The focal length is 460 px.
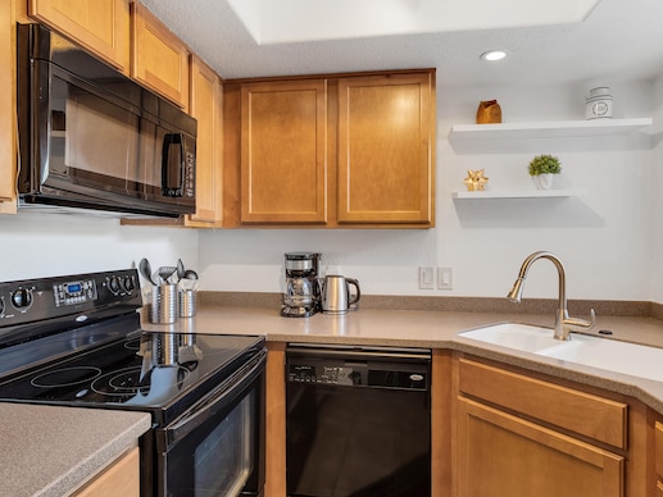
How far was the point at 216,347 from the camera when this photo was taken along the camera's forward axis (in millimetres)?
1588

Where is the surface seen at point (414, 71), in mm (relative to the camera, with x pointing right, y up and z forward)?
(376, 810, 2142)

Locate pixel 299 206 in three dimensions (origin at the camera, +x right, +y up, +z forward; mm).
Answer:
(-157, 199, 2202)

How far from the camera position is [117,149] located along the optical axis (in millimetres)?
1264

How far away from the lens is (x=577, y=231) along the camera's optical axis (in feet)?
7.72

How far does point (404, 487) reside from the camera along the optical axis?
1770 millimetres

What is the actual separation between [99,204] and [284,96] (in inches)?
49.1

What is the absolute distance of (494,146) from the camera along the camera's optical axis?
7.82ft

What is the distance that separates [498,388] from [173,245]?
1.62 m

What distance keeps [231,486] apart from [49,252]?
3.23 ft

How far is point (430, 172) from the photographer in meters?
2.13

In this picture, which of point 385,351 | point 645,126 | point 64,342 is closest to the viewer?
point 64,342

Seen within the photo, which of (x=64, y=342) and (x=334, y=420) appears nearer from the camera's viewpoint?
(x=64, y=342)

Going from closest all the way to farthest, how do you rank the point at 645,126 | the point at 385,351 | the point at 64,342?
the point at 64,342 → the point at 385,351 → the point at 645,126

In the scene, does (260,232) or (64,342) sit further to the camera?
(260,232)

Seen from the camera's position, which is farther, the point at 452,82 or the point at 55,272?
the point at 452,82

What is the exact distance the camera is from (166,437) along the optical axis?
1006 millimetres

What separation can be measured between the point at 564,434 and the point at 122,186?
1.52 m

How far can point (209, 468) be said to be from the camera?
4.27 ft

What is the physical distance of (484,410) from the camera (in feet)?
5.45

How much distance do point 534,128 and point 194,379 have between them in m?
1.82

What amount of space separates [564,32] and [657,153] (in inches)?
34.5

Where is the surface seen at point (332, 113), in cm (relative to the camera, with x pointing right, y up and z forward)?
(0, 64, 219)
